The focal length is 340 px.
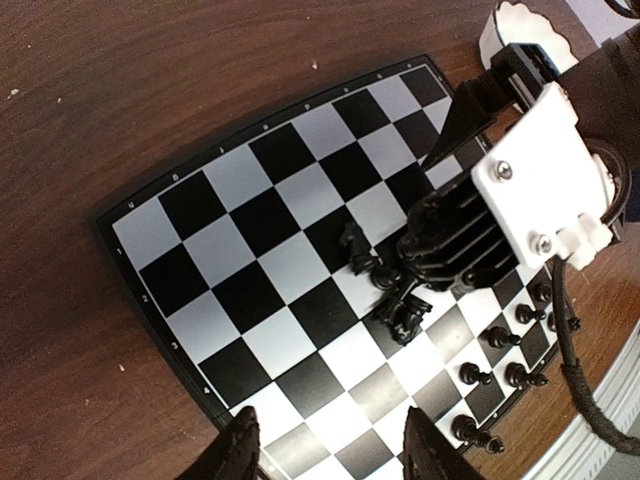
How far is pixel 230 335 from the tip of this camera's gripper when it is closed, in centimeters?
10.5

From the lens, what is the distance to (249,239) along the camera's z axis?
0.622 feet

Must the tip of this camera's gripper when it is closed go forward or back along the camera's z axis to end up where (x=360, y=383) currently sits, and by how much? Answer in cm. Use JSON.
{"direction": "forward", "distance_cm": 10.3}

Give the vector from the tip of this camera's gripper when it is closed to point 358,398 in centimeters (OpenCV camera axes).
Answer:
(1.7, 3.9, 10.1)

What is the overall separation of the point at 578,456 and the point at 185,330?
41.6 centimetres

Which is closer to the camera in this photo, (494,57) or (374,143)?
(494,57)

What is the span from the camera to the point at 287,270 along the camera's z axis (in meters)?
0.193

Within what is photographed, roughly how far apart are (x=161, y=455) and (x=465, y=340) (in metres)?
0.222

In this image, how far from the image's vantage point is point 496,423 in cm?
21.7

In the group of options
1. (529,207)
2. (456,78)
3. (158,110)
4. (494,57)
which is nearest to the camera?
(529,207)

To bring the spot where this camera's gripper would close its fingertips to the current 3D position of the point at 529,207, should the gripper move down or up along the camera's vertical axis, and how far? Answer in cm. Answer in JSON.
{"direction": "up", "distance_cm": 6.6}

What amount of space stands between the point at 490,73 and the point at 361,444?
226mm

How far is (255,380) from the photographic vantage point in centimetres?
18.2

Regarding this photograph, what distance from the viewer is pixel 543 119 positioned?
0.306ft

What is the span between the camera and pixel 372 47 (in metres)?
0.245

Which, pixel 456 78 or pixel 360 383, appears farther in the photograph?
pixel 456 78

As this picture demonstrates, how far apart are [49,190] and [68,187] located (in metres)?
0.017

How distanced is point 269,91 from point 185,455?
0.838 ft

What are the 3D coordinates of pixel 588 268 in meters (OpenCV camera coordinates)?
(0.272, 0.019, 0.282)

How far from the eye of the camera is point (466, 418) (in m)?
0.208

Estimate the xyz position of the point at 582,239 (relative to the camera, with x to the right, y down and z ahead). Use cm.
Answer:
(8.2, -0.3, 8.8)

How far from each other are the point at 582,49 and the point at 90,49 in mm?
608

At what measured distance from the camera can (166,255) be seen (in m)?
0.177

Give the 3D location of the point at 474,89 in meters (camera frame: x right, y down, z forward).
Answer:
(0.069, -0.076, 0.137)

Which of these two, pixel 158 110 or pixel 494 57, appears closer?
pixel 494 57

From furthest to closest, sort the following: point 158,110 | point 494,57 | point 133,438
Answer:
point 158,110
point 133,438
point 494,57

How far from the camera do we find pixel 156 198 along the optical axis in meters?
0.179
